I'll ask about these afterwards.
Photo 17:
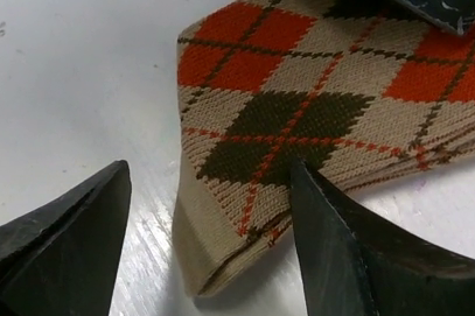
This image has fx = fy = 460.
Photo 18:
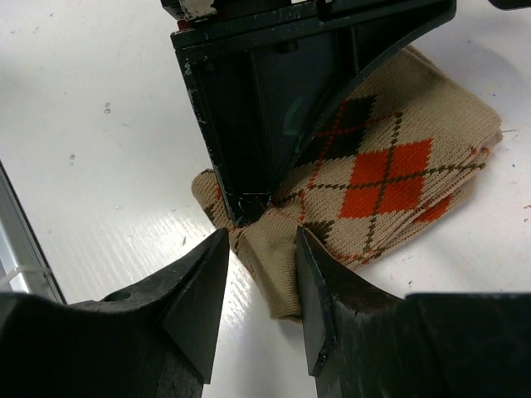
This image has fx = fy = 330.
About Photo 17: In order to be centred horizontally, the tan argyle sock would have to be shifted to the left.
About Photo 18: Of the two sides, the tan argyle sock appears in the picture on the right.
